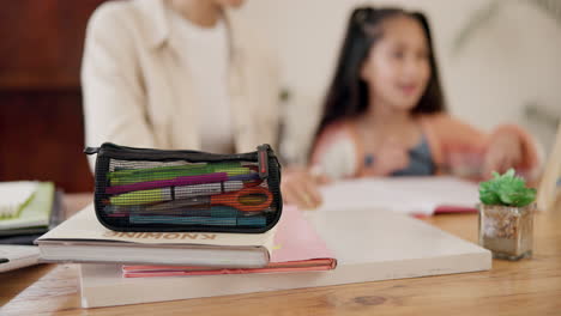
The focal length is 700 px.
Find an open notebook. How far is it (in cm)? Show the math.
Pixel: (403, 195)
Opposite edges: (321, 194), (477, 195)
Size in pixels = √((477 − 321)² + (195 − 194)²) = 156 px
Actual size ≈ 28.3 cm
Depth = focal length × actual size ÷ size in pixels = 700 × 28.3 ÷ 156 = 127.0 cm
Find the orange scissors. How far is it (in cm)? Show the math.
Pixel: (236, 199)
Opposite edges: (181, 201), (271, 198)
Size in pixels = √((271 − 181)² + (201 − 198)²) = 90 px
Actual size ≈ 9.2 cm
Depth = focal length × actual size ÷ size in pixels = 700 × 9.2 ÷ 90 = 71.6 cm
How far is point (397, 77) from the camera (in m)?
1.764
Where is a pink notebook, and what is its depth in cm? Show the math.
Pixel: (283, 255)
Opposite edges: (125, 277), (324, 243)
Size in pixels = √((324 − 125)² + (277 − 243)²) = 202 px
Actual size ≈ 21.6 cm
Depth = focal length × actual size ÷ size in pixels = 700 × 21.6 ÷ 202 = 74.9 cm
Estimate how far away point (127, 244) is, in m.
0.687
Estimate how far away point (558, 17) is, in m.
1.679
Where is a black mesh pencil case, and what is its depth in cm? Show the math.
Pixel: (187, 190)
Opposite edges: (96, 186), (278, 193)
Size in pixels = √((278 − 96)² + (193 − 186)²) = 182 px
Actual size ≈ 18.7 cm
Depth = focal length × actual size ÷ size in pixels = 700 × 18.7 ÷ 182 = 71.9 cm
